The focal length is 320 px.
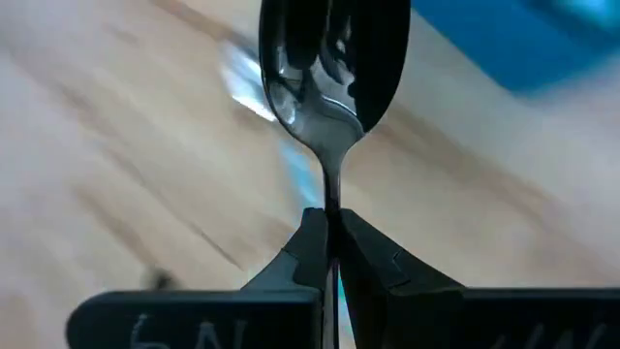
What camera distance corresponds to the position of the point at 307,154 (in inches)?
7.96

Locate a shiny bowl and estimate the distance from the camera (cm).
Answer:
(334, 58), 9.5 cm

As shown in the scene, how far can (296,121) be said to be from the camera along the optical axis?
0.098m

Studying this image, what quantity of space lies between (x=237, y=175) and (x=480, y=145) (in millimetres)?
151

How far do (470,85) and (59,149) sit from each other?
1.006 feet

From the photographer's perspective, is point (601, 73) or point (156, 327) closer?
point (156, 327)

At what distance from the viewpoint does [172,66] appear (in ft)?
0.775

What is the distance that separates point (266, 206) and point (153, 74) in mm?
138

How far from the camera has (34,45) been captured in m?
0.274

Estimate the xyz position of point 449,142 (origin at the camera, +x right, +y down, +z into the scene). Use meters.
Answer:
(0.083, -0.017, 0.183)

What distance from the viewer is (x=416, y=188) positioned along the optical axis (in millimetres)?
185

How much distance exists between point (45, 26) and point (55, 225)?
6.86 inches

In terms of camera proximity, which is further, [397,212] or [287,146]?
[287,146]

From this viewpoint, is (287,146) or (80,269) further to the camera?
(80,269)

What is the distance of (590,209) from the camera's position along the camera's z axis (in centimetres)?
16.2

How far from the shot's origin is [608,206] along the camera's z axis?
160mm

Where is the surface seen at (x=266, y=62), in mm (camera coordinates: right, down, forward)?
(-12, -32, 94)

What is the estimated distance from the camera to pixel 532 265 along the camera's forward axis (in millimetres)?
166
